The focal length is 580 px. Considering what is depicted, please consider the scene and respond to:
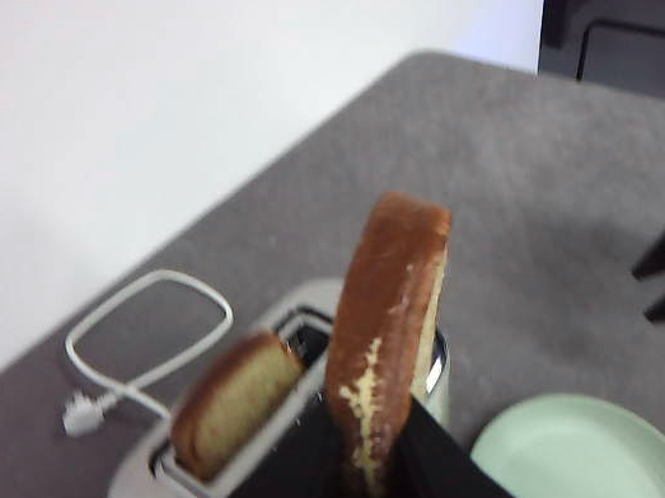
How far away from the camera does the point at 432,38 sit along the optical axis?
1.237 metres

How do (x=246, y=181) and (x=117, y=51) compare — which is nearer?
(x=117, y=51)

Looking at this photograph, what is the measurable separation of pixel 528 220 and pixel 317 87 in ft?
1.427

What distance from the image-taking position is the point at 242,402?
0.404 metres

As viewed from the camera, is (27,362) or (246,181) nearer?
(27,362)

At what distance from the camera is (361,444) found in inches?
3.62

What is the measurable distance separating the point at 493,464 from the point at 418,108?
0.663 metres

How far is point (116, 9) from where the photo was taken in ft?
2.218

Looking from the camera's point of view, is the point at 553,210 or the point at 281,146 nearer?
the point at 553,210

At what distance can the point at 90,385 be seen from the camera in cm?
68.0

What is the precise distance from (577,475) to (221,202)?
61.9 cm

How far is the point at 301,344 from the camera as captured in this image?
0.471 m

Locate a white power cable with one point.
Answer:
[145,338]

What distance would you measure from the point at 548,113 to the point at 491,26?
57.3 centimetres

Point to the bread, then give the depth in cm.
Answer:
(390, 320), 9.0 cm

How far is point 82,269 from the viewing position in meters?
0.763

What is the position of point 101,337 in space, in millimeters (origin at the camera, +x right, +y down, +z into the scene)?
(-286, 110, 737)

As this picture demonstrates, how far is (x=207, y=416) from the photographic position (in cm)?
38.1

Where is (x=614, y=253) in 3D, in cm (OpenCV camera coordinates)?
(35.7, 0.6, 71.3)
